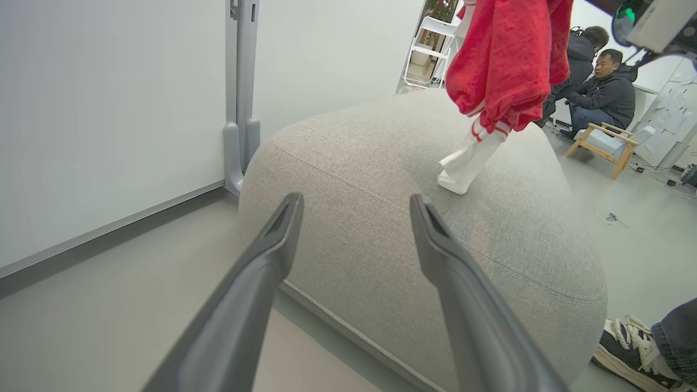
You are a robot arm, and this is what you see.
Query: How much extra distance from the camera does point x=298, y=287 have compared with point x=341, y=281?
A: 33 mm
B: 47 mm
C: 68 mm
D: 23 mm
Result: C: 68 mm
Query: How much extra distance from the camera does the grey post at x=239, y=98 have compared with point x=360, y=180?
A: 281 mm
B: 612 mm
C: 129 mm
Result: A: 281 mm
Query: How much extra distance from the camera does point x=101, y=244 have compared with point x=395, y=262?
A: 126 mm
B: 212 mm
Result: B: 212 mm
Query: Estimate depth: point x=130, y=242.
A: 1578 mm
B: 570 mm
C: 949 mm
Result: B: 570 mm
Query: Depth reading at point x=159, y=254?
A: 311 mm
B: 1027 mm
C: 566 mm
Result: C: 566 mm
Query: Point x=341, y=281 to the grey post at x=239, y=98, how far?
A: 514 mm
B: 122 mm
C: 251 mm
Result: A: 514 mm
